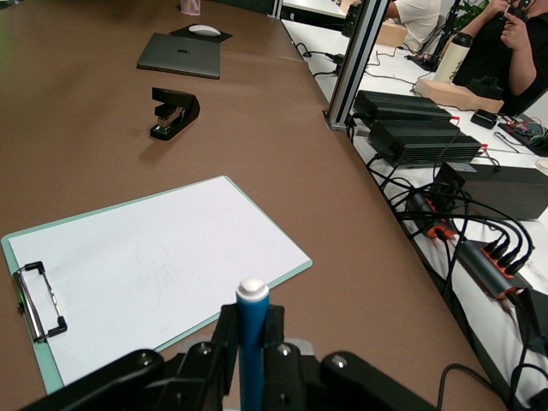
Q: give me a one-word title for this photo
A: workspace
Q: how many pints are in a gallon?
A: 8 pints
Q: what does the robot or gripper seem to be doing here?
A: it seems to be holding a blue marker over the table, maybe to write on the paper.
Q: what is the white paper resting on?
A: the white paper is on a clipboard.
Q: Estimate how far from the lens the clipboard near (146, 270) is. Use cm.
A: Approximately 38.6 centimetres
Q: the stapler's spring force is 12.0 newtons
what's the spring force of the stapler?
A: 12.0 newtons
Q: Say whether point (284, 154) sits closer to the lens than point (185, 231) does. Yes or no?
A: No
Q: In terms of distance to the camera, which is greater: point (526, 218) or point (357, 242)?
A: Point (526, 218)
